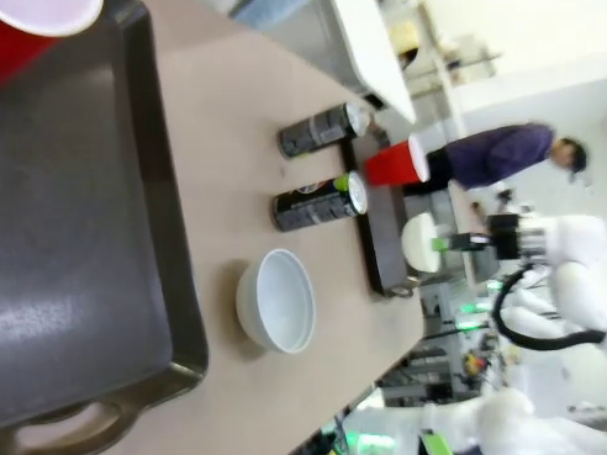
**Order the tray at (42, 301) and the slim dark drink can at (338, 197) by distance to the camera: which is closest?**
The tray.

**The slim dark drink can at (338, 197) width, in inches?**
About 1.9 in.

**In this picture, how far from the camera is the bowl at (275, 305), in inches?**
Around 20.3 in.

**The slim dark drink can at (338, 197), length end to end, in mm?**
Maybe 121 mm.

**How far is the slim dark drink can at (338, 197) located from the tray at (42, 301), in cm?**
Roughly 34.8 cm.

